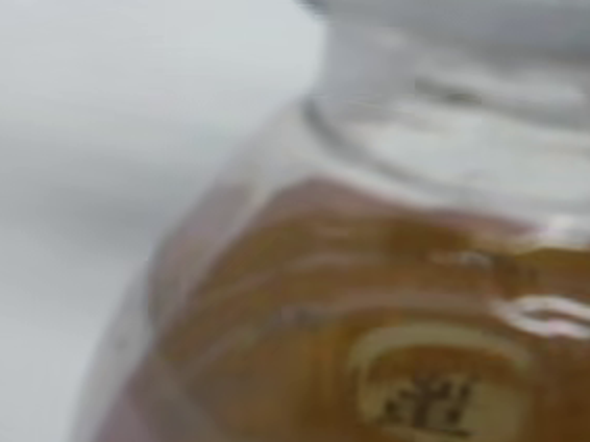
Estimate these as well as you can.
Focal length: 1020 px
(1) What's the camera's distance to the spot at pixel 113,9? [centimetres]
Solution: 62.6 cm
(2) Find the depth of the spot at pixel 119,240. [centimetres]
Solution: 39.9 cm
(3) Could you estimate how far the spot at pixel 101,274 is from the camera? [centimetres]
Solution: 38.0 cm
